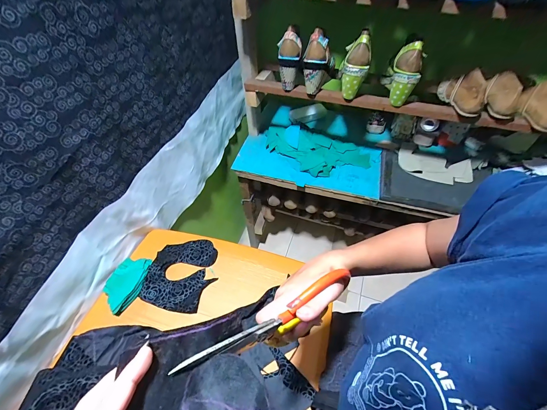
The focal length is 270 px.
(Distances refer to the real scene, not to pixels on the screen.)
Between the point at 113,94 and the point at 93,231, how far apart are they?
26.1cm

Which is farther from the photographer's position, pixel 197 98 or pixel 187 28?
pixel 197 98

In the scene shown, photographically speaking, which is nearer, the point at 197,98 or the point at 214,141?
the point at 197,98

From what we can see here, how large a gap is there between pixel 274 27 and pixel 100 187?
563 mm

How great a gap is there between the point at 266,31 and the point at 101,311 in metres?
0.77

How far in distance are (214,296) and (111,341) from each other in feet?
0.66

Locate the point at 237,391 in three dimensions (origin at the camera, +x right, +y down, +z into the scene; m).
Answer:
(-0.028, 0.141, 0.204)

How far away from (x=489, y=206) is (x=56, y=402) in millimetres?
651

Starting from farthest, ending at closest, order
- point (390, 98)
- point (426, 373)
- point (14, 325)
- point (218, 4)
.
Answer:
1. point (390, 98)
2. point (218, 4)
3. point (14, 325)
4. point (426, 373)

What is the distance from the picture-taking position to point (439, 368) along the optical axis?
0.662 ft

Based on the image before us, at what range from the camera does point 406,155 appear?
3.185 ft

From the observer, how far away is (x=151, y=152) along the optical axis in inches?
23.76

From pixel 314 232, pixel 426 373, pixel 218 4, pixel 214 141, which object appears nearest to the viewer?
pixel 426 373

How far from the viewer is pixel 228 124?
0.94m

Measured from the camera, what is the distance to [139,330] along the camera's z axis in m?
0.52

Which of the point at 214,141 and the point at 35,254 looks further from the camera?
the point at 214,141

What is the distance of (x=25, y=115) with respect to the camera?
358 mm

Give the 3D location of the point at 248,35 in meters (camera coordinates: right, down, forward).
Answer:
(-0.067, -0.453, 0.719)

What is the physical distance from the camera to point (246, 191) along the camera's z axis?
103.8 cm

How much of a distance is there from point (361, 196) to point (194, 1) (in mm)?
684

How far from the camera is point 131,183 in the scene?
0.57 metres

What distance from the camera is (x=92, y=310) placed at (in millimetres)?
562

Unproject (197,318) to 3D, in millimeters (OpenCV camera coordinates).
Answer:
(-153, 228, 540)
